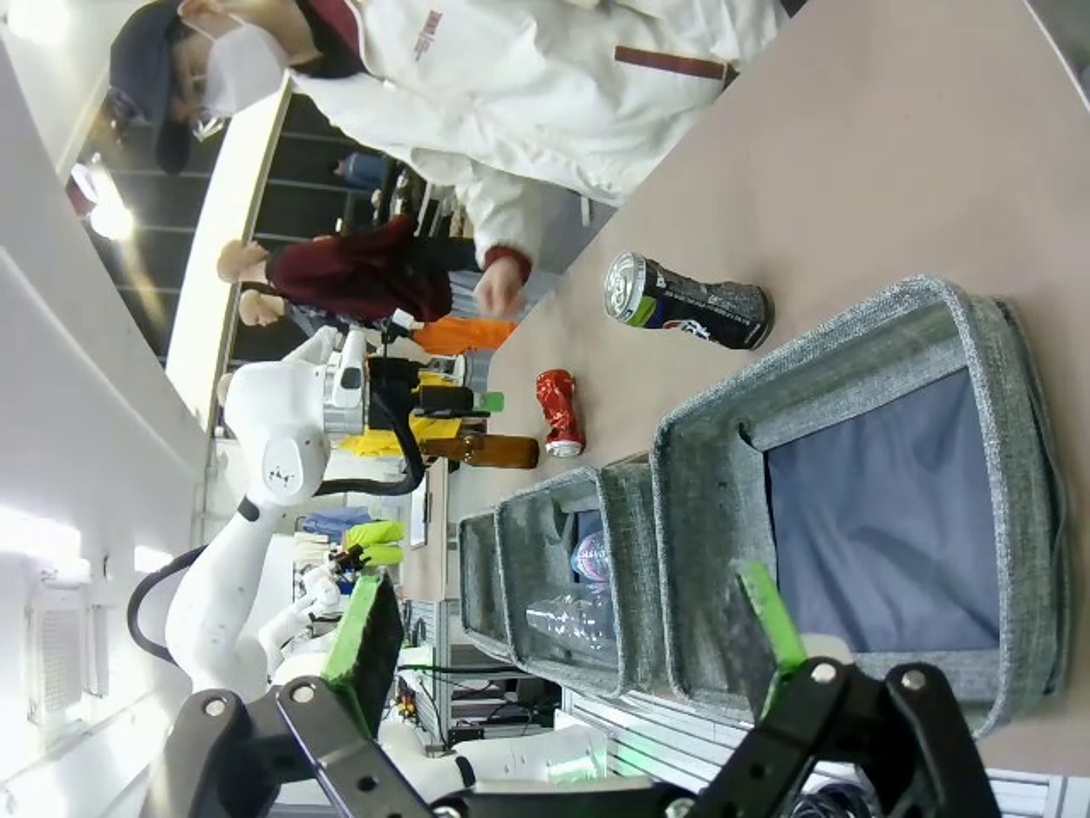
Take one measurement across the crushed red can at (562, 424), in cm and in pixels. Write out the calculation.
True size ≈ 12.3 cm
Edges: (553, 369), (567, 455)
Size in pixels = √((567 - 553)² + (455 - 369)²) = 87 px
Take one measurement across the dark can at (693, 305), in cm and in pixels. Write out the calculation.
True size ≈ 14.1 cm
Edges: (604, 282), (771, 326)
Size in pixels = √((771 - 604)² + (326 - 282)²) = 173 px
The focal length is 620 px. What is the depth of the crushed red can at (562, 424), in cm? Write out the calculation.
Distance from the camera = focal length × true size / size in pixels = 620 × 12.3 / 87 = 87.7 cm
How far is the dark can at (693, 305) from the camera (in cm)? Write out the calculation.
Distance from the camera = focal length × true size / size in pixels = 620 × 14.1 / 173 = 50.5 cm
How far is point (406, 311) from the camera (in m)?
2.326
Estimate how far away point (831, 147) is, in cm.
41.3
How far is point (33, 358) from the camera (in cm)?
206.4
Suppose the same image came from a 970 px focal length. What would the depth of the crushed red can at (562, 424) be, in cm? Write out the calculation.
Distance from the camera = focal length × true size / size in pixels = 970 × 12.3 / 87 = 137.1 cm
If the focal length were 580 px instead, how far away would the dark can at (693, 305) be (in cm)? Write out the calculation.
Distance from the camera = focal length × true size / size in pixels = 580 × 14.1 / 173 = 47.3 cm
